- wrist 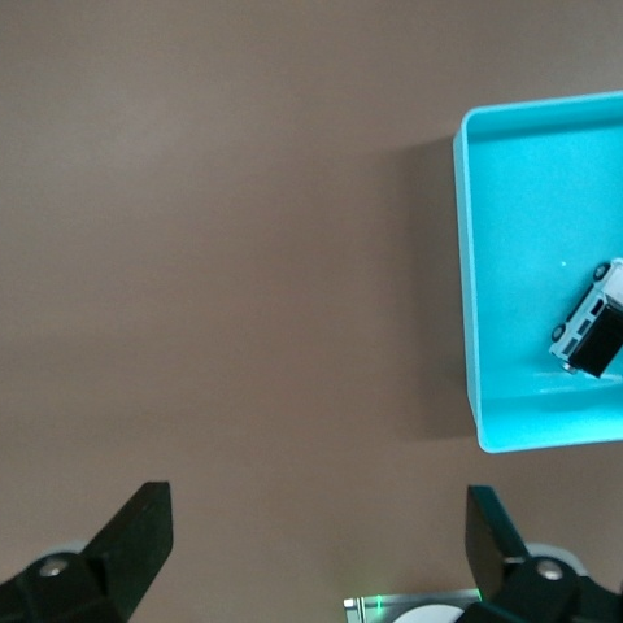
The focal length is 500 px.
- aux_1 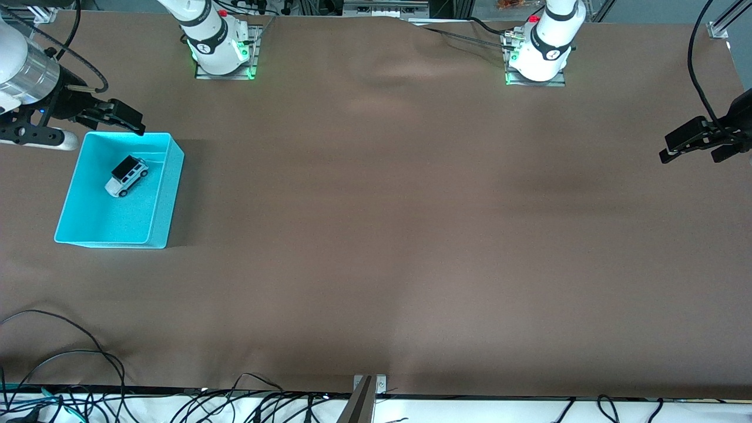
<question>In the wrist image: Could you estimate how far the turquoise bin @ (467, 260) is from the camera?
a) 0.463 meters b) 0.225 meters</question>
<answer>a)</answer>
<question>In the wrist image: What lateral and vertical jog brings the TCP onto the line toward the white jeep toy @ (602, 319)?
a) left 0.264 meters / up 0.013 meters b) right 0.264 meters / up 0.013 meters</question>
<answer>b)</answer>
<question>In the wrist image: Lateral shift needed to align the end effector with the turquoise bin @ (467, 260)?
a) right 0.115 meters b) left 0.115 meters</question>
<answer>a)</answer>
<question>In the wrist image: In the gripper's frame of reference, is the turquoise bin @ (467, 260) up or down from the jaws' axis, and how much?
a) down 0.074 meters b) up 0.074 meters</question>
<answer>b)</answer>
